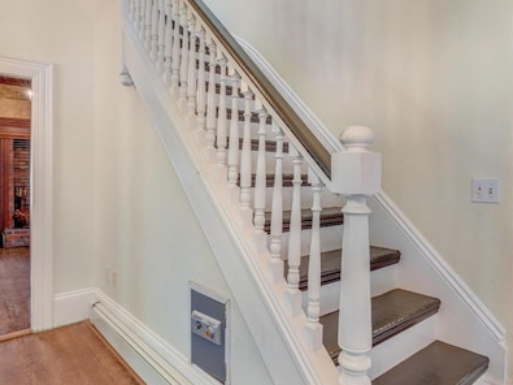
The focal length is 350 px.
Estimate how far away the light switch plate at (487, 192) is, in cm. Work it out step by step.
Edges: (471, 191), (499, 191)
Real size ≈ 12.7 cm
Apparent size = 499 − 471 = 28 px
Distance from the camera = focal length × real size / apparent size = 350 × 12.7 / 28 = 158.8 cm
